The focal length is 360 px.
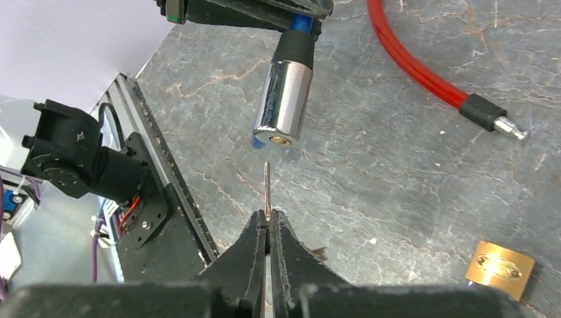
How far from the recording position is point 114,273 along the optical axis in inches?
17.86

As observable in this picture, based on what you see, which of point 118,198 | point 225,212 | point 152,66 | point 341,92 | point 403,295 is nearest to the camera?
point 403,295

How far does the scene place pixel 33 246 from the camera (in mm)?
634

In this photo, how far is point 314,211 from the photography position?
1.028ft

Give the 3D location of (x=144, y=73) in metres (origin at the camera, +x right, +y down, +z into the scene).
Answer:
(-0.240, -0.150, 0.639)

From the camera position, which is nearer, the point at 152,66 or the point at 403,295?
the point at 403,295

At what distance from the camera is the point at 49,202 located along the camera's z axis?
0.668 m

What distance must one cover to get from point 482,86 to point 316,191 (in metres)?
0.151

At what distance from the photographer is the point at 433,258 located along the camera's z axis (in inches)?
9.53

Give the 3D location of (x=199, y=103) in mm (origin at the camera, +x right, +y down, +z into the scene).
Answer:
(-109, -74, 491)

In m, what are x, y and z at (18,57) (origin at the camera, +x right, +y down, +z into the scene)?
(-0.446, -0.173, 0.611)

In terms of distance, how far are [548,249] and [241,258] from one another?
0.203 metres

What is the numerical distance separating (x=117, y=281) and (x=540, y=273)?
434 millimetres

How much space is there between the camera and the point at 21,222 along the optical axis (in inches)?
28.11

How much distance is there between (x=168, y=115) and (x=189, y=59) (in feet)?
0.316

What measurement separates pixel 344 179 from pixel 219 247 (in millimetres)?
148

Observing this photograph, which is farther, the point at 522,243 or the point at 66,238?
the point at 66,238

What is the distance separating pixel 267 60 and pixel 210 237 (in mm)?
217

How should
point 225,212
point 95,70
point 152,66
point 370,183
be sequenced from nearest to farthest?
1. point 370,183
2. point 225,212
3. point 152,66
4. point 95,70

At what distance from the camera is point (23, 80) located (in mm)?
632

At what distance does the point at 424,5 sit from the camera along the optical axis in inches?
13.08

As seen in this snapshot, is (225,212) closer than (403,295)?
No

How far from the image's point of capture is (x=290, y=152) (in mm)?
358
